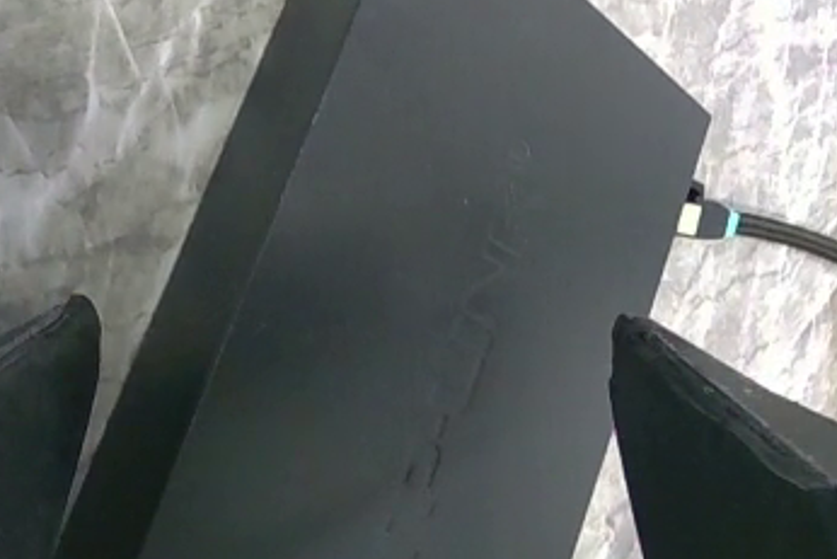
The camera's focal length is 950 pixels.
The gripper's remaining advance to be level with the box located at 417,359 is 0.6 cm.
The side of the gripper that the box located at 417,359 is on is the right.
